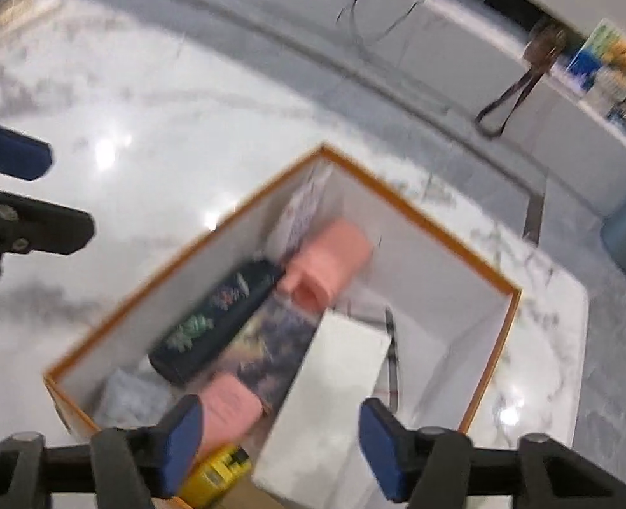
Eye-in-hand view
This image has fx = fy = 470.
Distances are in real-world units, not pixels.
Operator: Give me the direct distance from point x=239, y=338 to point x=449, y=446.
Robot: 283 mm.
Operator: State how much farther from the camera point x=239, y=338 is than point x=449, y=446.
Robot: 269 mm.
Operator: Using depth, how far is point x=58, y=233 from point x=100, y=221?
Robot: 312 mm.
Operator: In this photo, does point x=100, y=221 lie less than 1000 mm from the point the shot was taken from?
Robot: Yes.
Operator: Which one's nearer, point x=58, y=233 or point x=594, y=165?
Robot: Point x=58, y=233.
